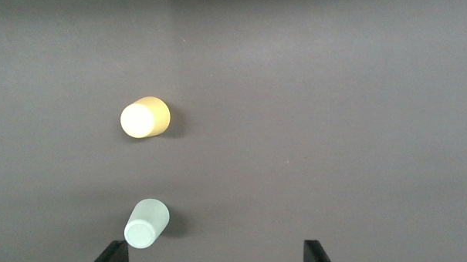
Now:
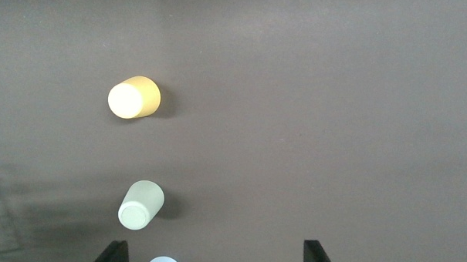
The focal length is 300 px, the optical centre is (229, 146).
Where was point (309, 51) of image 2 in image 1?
[316, 77]
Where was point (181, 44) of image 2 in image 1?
[192, 67]
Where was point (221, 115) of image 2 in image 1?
[228, 136]
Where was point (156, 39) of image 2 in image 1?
[168, 62]
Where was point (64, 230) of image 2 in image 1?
[68, 246]
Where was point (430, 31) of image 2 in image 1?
[431, 61]
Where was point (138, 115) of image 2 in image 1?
[149, 134]
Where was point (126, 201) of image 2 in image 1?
[132, 219]
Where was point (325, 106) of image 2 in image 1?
[330, 130]
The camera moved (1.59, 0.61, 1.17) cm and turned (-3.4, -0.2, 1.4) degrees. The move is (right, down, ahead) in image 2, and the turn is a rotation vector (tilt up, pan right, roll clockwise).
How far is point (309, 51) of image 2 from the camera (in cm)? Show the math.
Same point in image 1: (316, 77)
Lens distortion: small
Corrected for the turn = (316, 77) rotated by (3.4, 0.2, -1.4) degrees = (317, 56)
Parallax in x = 317 − 309 = 8 px, too small to triangulate
Depth ≈ 54.9 cm
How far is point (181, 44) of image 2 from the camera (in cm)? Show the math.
Same point in image 1: (192, 67)
Lens distortion: small
Corrected for the turn = (192, 67) rotated by (3.4, 0.2, -1.4) degrees = (190, 49)
Parallax in x = 190 − 181 = 9 px, too small to triangulate
Depth ≈ 54.1 cm
